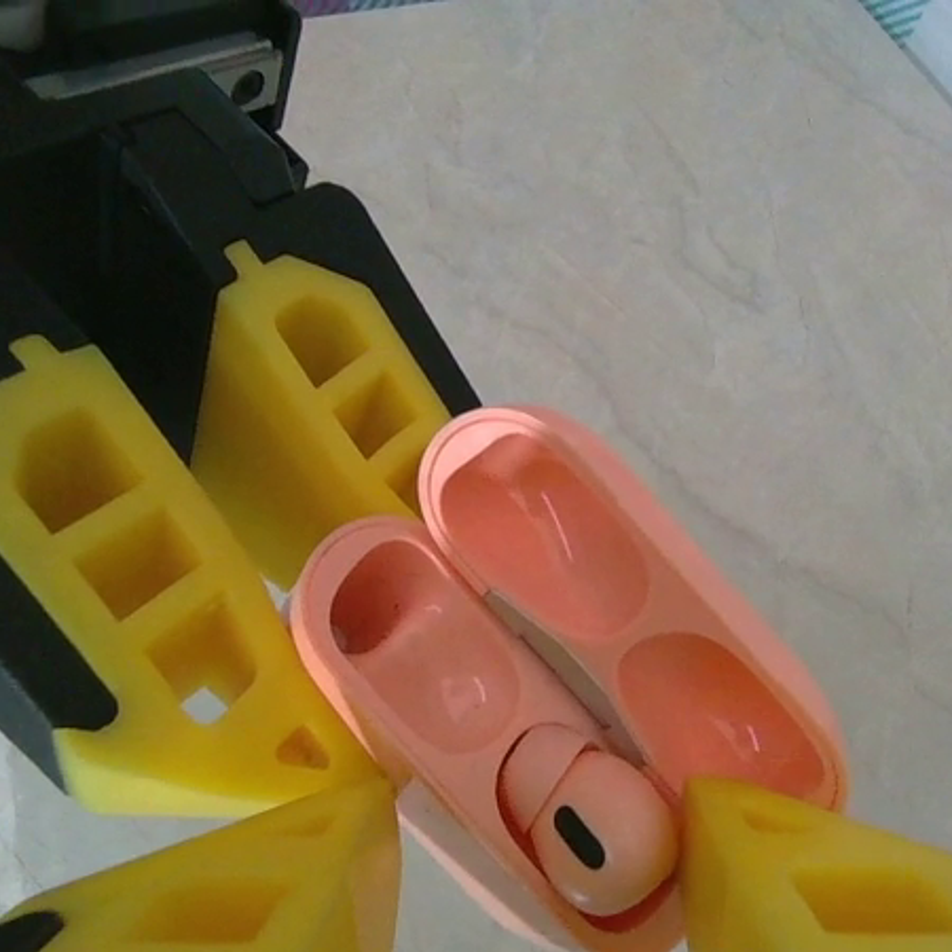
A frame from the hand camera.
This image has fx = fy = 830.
how wide would u say the earbud is
Roughly is fine.
15 millimeters
longest dimension the earbud
(A) 33 millimeters
(B) 21 millimeters
B
Work out how far the pink charging case is from the camera's viewpoint.
(A) 97 millimeters
(B) 179 millimeters
A
